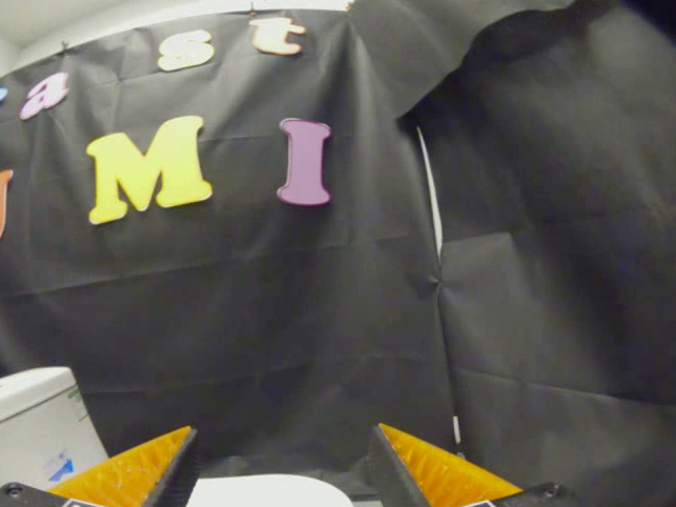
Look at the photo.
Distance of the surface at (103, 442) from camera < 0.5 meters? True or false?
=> False
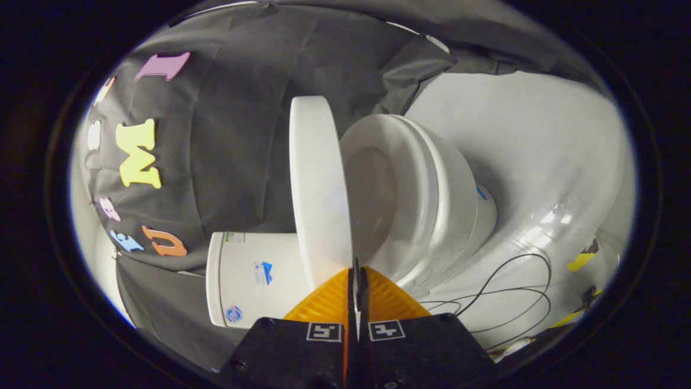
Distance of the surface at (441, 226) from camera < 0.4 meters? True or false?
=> True
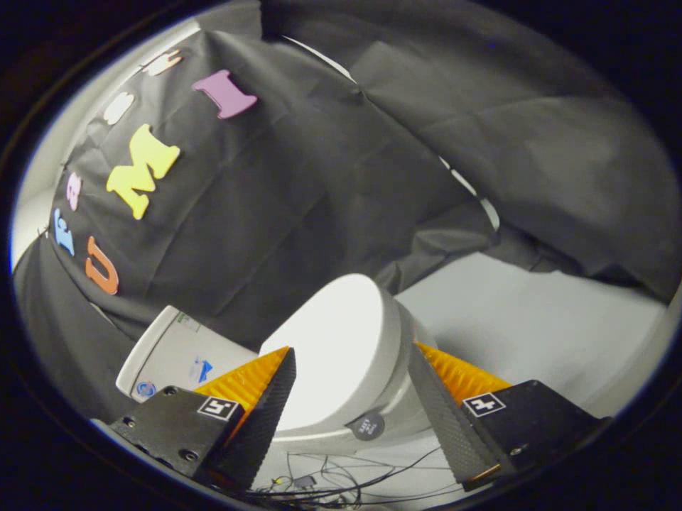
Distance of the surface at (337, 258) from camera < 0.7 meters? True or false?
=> False
